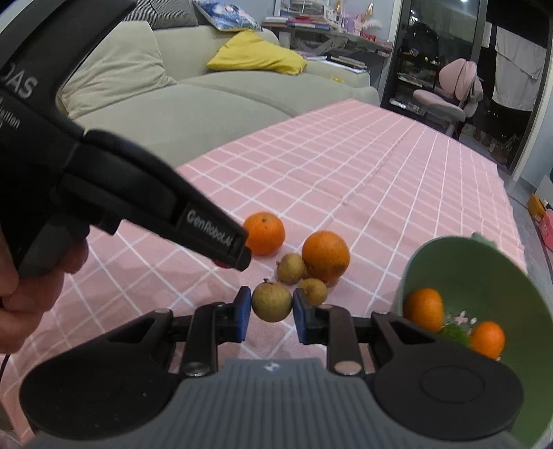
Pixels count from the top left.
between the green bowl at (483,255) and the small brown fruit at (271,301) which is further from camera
the green bowl
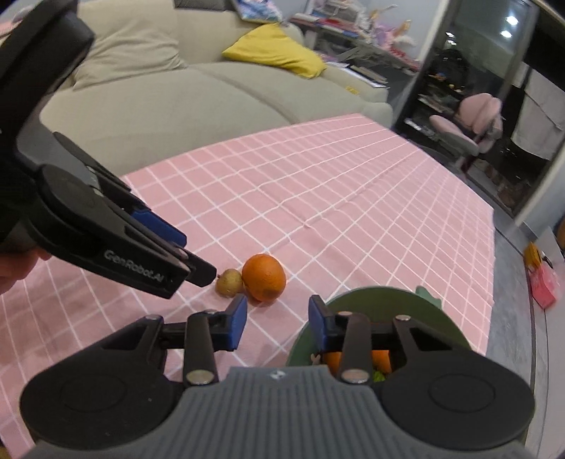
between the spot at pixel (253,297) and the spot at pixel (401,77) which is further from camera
the spot at pixel (401,77)
